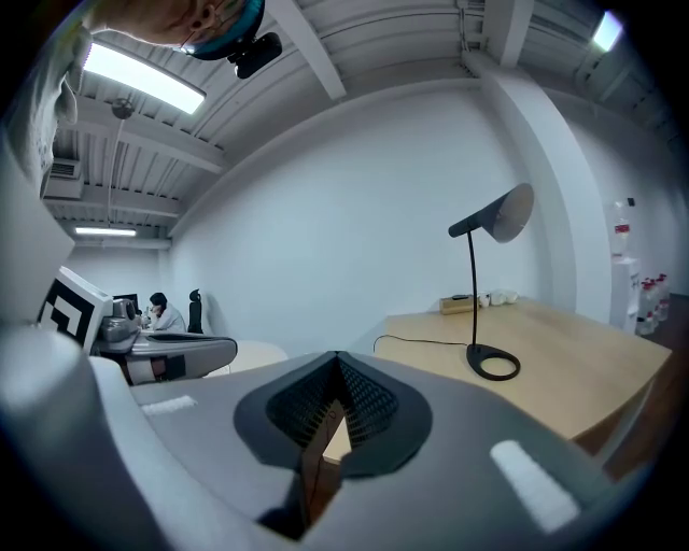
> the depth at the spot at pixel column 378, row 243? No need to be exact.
I'd say 1.2 m.
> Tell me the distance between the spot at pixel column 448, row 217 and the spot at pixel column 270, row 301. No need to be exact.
1.7 m or so.
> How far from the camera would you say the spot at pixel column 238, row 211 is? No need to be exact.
Approximately 1.7 m.
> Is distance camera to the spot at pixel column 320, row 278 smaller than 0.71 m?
Nope
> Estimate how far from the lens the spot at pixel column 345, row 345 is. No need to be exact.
Approximately 1.3 m.
